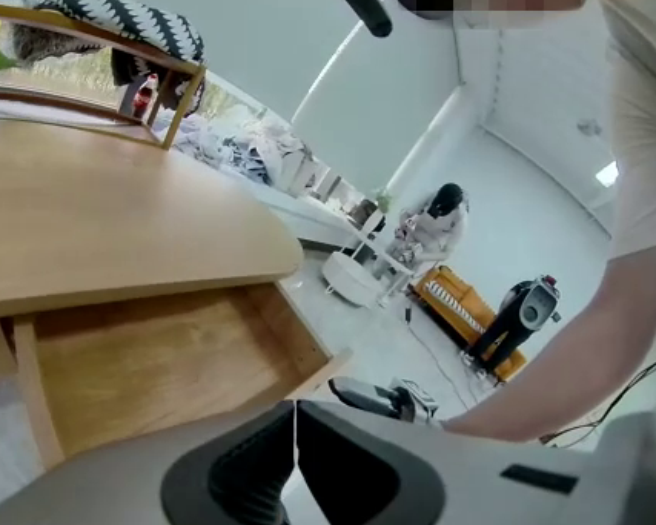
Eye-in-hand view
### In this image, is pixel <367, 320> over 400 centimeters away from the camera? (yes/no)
no

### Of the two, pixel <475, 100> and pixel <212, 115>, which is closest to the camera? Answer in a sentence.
Checking pixel <475, 100> against pixel <212, 115>, the one with less depth is pixel <212, 115>.

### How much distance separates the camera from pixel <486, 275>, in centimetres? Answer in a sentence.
The z-distance from the camera to pixel <486, 275> is 320 centimeters.

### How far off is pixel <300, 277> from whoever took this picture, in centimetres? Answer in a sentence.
Pixel <300, 277> has a depth from the camera of 151 centimeters.

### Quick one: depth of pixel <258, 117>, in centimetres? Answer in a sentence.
Judging by eye, pixel <258, 117> is 121 centimeters from the camera.

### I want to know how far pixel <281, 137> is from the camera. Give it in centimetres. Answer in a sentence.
The picture puts pixel <281, 137> at a depth of 120 centimeters.

